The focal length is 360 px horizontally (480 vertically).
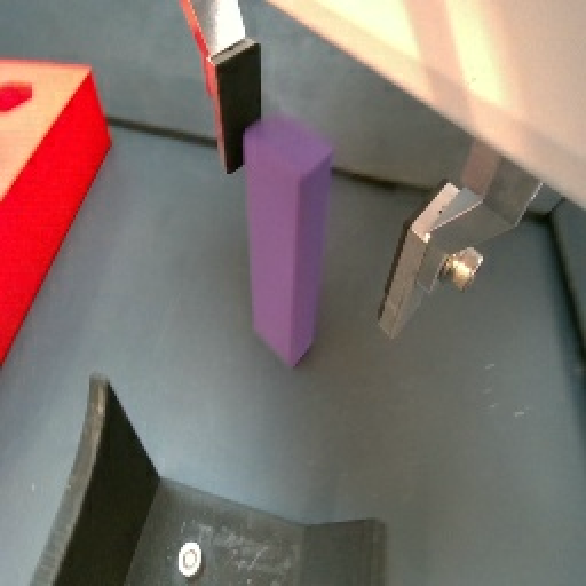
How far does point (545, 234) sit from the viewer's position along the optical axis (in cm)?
27.1

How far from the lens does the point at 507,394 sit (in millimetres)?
203

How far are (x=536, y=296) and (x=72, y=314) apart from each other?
0.305 metres

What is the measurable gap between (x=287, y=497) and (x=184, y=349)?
8.8cm

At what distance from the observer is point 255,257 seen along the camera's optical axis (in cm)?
18.0

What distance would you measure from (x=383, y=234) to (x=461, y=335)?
0.254 feet

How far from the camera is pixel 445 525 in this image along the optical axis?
169 millimetres

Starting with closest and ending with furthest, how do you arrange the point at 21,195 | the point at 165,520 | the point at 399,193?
the point at 165,520 < the point at 21,195 < the point at 399,193

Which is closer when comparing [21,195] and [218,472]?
[218,472]

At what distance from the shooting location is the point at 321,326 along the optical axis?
22.4 cm

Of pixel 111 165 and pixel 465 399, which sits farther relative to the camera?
pixel 111 165

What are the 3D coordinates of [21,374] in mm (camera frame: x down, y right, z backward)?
(34, -151, -202)

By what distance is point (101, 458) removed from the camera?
0.388 ft

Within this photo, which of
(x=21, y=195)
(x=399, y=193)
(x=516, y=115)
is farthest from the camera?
(x=399, y=193)

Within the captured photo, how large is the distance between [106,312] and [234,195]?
115 millimetres

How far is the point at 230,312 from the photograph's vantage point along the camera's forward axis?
22.8cm

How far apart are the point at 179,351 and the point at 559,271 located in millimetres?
264

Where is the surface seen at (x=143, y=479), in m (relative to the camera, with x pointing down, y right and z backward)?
(0.059, -0.061, -0.151)

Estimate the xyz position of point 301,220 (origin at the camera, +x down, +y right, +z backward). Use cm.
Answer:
(-2.3, 0.6, -14.5)

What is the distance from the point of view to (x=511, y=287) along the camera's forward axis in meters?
0.244

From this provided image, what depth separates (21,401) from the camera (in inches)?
7.64

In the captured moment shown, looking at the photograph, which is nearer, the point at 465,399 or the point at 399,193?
the point at 465,399

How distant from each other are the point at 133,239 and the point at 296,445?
0.162 metres
